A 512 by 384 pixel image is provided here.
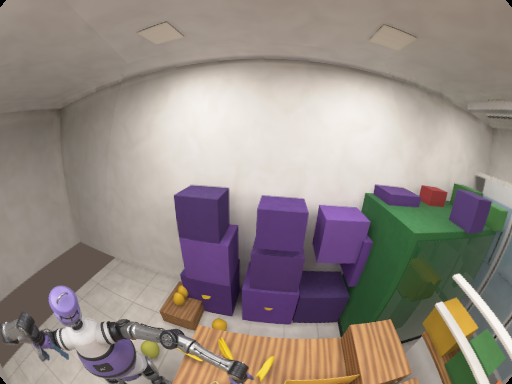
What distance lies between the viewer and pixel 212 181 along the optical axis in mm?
2105

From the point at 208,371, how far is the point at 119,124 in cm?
290.0

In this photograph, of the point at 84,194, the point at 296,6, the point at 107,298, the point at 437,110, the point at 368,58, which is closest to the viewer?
the point at 296,6

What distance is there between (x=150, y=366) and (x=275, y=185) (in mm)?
2063

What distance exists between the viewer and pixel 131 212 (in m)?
2.425

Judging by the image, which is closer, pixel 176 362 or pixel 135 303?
pixel 176 362

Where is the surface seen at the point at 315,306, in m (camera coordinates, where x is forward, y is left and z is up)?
(1.862, -0.692, -1.332)

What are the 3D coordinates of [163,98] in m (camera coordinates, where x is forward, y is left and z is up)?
(1.890, 1.101, 1.113)

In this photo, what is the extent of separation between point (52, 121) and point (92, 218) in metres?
2.208

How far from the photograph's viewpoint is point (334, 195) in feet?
6.447

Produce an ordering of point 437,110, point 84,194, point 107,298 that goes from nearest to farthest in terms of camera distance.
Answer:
point 437,110, point 107,298, point 84,194

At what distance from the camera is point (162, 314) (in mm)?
1784

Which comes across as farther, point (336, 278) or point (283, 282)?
point (336, 278)

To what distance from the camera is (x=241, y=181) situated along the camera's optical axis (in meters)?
2.060

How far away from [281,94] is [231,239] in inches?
60.71

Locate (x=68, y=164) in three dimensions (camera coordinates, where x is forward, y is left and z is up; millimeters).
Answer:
(2423, 3706, 544)

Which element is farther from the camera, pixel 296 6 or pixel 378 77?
pixel 378 77

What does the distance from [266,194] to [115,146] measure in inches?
88.09

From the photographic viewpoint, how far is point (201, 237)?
1739mm

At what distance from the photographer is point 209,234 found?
5.629ft

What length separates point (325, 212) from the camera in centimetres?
174.3

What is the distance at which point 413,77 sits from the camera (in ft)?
4.069

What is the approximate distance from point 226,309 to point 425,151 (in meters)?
3.156
